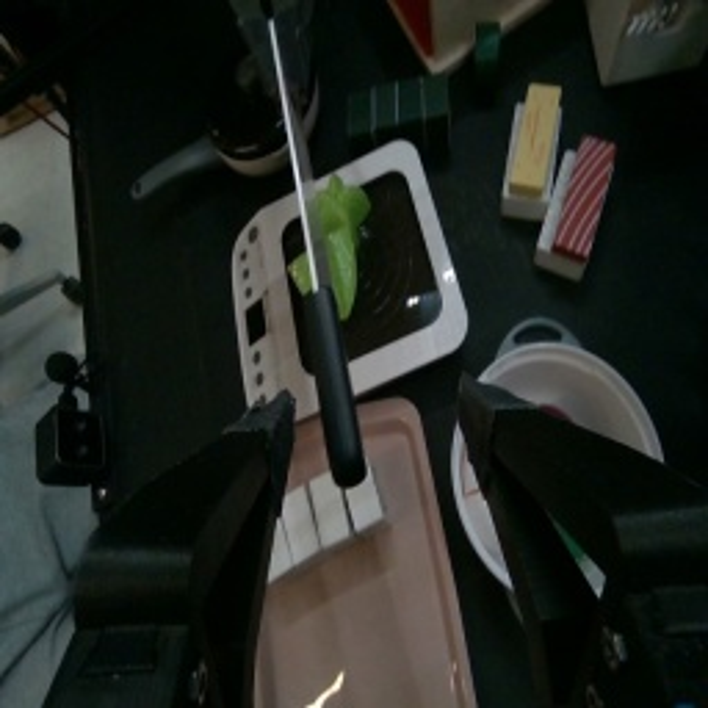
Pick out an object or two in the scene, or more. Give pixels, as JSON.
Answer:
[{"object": "handle", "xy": [327, 347]}]

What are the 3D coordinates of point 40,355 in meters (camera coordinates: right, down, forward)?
(-0.957, 0.008, 1.301)

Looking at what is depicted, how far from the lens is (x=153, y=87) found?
1.679 feet

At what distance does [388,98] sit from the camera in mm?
381

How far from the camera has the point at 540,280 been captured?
342mm

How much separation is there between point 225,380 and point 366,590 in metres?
0.177

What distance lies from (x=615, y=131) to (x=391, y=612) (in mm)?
344

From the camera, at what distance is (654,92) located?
0.365m

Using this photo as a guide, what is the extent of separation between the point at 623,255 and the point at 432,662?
0.267m

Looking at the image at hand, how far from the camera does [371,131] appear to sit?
1.243ft

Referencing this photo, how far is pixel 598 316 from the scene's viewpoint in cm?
32.5

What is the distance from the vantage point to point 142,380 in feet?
1.308

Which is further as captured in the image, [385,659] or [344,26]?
[344,26]

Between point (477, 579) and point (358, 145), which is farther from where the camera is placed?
point (358, 145)

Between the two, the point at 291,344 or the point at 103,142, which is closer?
the point at 291,344

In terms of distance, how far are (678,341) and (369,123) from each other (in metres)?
0.273

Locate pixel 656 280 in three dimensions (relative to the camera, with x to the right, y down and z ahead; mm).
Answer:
(226, -40, 323)

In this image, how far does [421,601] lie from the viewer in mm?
300
